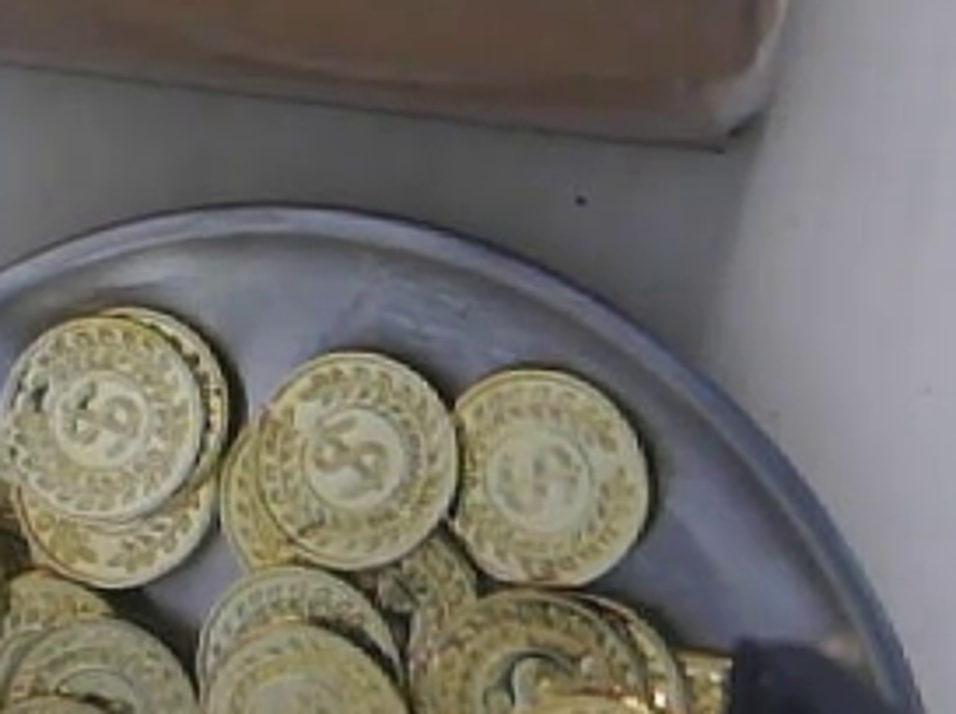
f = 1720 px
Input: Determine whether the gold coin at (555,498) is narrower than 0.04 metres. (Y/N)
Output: Y.
